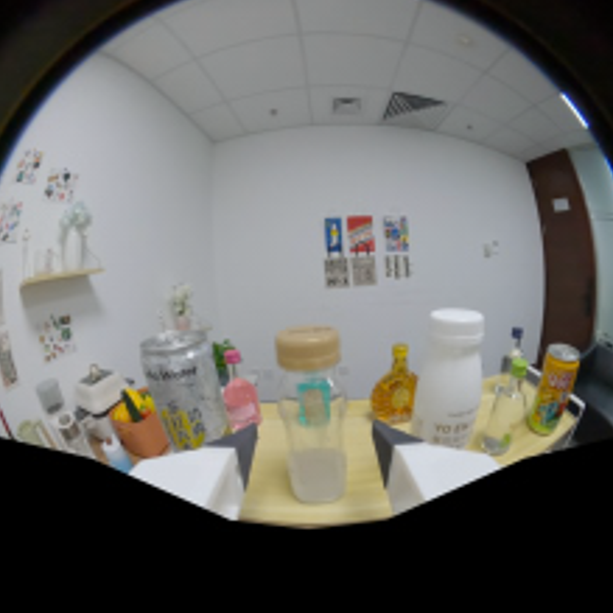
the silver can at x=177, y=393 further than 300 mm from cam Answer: no
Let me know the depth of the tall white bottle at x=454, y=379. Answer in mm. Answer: 127 mm
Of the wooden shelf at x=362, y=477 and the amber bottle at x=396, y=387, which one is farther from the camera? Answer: the amber bottle
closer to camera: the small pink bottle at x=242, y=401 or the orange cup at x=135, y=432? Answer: the small pink bottle
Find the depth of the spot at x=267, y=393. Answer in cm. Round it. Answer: 209 cm
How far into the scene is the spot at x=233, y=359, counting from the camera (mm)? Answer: 263 mm
